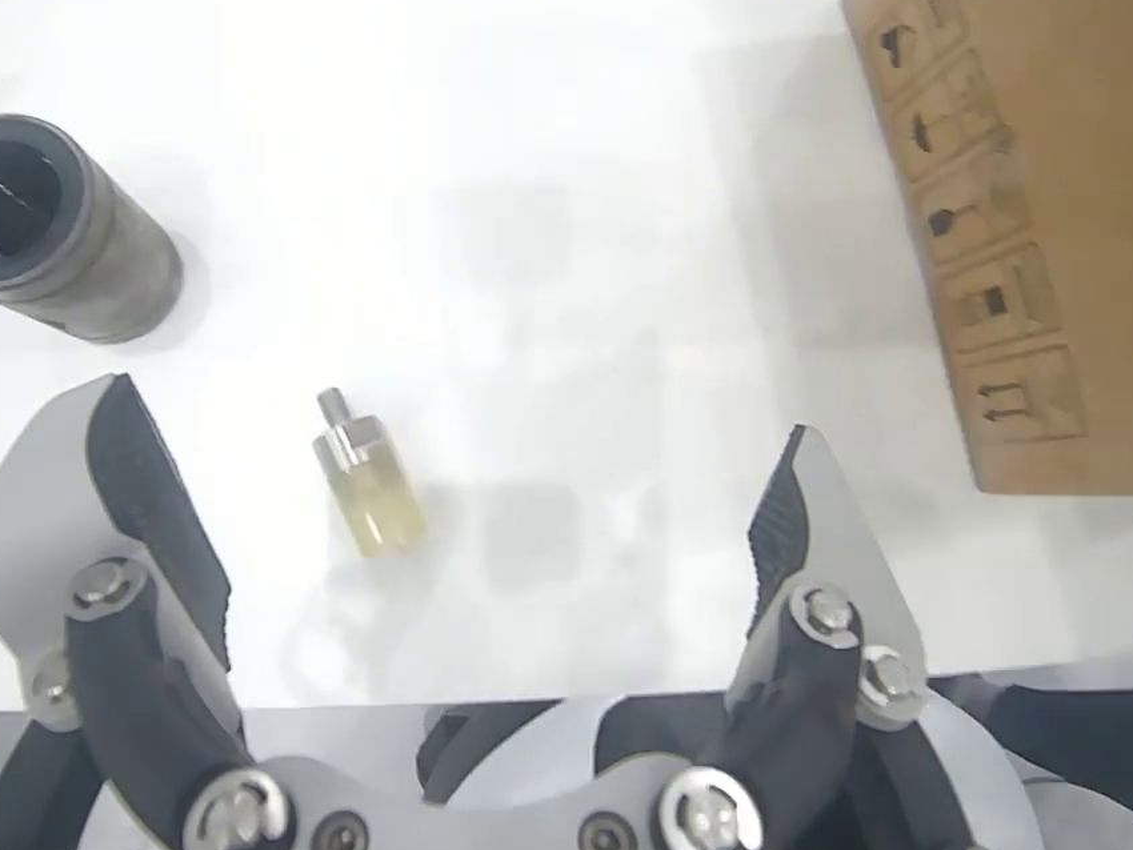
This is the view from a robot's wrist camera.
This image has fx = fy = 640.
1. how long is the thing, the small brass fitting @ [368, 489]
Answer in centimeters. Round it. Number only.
6
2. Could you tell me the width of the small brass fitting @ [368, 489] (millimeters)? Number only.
25
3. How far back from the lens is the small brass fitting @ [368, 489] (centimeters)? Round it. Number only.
22
